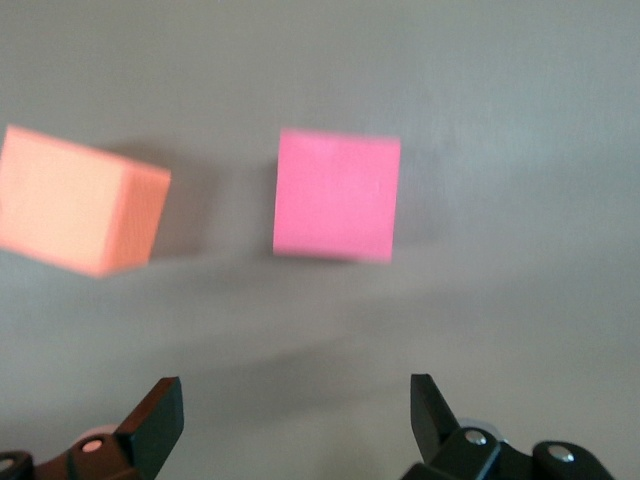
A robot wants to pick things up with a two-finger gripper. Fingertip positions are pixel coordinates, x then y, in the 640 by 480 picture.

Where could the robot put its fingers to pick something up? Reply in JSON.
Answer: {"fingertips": [[264, 194], [406, 204]]}

